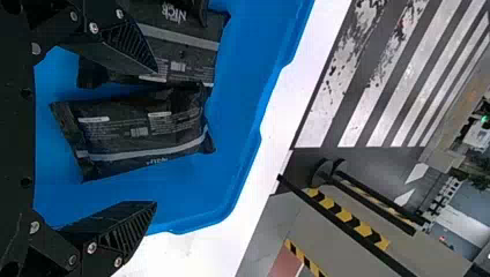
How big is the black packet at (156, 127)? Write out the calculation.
True size ~ 12.4 cm
Opposite edges: (69, 142), (205, 120)
Size in pixels = sqrt((205 - 69)**2 + (142 - 120)**2) = 138 px
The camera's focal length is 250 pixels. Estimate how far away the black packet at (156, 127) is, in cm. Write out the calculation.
Depth = focal length * true size / size in pixels = 250 * 12.4 / 138 = 22.5 cm
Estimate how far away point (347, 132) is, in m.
2.451
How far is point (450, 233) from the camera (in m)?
9.299
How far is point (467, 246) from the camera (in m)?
8.915
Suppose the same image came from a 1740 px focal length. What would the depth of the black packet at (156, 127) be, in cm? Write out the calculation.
Depth = focal length * true size / size in pixels = 1740 * 12.4 / 138 = 156.3 cm
